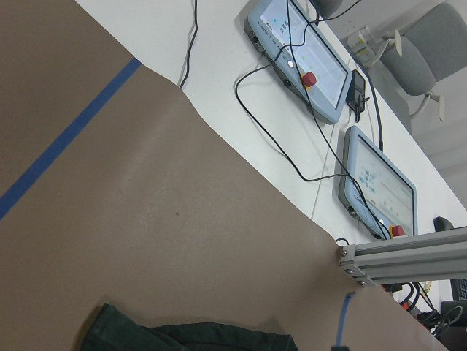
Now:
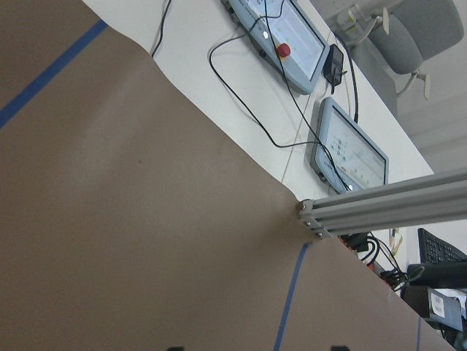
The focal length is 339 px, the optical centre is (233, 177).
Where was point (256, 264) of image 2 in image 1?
[299, 322]
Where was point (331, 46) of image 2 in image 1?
[353, 72]
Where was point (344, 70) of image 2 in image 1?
[367, 96]
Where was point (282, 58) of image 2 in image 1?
[307, 88]
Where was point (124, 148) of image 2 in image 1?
[159, 200]
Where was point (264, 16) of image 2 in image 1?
[288, 44]
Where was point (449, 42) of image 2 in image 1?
[462, 64]
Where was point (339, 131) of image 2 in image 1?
[366, 162]
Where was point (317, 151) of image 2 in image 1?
[346, 184]
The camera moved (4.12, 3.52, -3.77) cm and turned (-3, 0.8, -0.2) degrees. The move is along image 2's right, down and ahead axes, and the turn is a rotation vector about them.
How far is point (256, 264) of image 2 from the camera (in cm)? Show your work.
Same point in image 1: (299, 322)
Lens distortion: small
With the camera's turn undone = (299, 322) rotated by (3, -0.8, 0.2) degrees = (292, 301)
Disparity in y = 301 - 264 = 37 px
Pixels from centre = 301 - 177 = 124 px
Depth = (focal length * move down - pixels from centre * move ahead) / disparity = (339 * 3.52 - 124 * (-3.77)) / 37 = (1193.28 - (-467.48)) / 37 = 1660.76 / 37 = 44.9 cm
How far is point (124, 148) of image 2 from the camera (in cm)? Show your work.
Same point in image 1: (159, 200)
Lens distortion: small
With the camera's turn undone = (159, 200) rotated by (3, -0.8, 0.2) degrees = (154, 182)
Disparity in y = 182 - 148 = 34 px
Pixels from centre = 182 - 177 = 5 px
Depth = (focal length * move down - pixels from centre * move ahead) / disparity = (339 * 3.52 - 5 * (-3.77)) / 34 = (1193.28 - (-18.85)) / 34 = 1212.13 / 34 = 35.7 cm
